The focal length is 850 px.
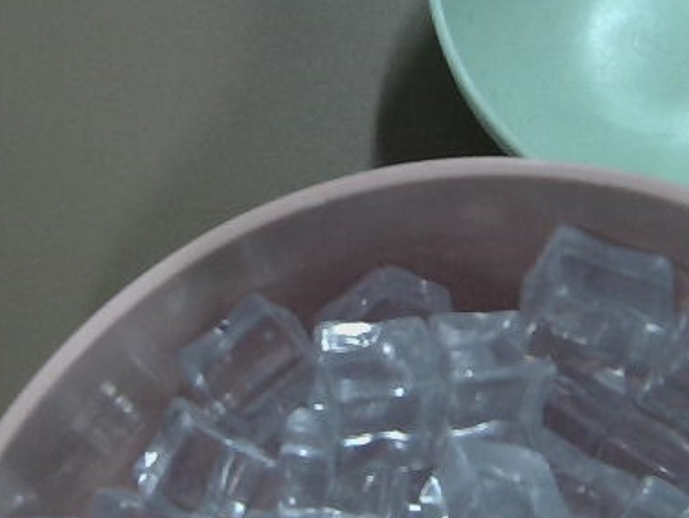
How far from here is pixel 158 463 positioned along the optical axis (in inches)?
6.78

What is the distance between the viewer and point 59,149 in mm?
253

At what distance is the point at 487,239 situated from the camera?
169 mm

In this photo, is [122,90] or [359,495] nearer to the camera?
[359,495]

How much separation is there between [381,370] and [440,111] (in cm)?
10.7

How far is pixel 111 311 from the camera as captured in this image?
0.16 metres

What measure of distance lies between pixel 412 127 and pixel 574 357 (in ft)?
0.34

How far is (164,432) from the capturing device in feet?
0.57

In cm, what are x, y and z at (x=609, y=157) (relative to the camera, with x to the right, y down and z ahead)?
(7.3, -2.8, 23.3)

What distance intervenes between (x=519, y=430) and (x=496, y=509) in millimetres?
16

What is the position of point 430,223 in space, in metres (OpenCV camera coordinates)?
(0.017, -0.007, 0.166)

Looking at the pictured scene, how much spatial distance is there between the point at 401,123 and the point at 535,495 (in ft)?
0.40

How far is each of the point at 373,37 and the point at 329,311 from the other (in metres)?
0.11

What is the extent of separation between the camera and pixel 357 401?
0.17 metres

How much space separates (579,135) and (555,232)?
0.267 ft

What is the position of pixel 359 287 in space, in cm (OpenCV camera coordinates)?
(0.3, 0.6, 17.9)

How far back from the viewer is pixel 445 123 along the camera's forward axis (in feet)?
0.82

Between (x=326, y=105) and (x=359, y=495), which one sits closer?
(x=359, y=495)

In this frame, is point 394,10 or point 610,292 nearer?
point 610,292

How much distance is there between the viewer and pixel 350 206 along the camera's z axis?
16.0 centimetres

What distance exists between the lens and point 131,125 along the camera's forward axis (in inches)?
9.98
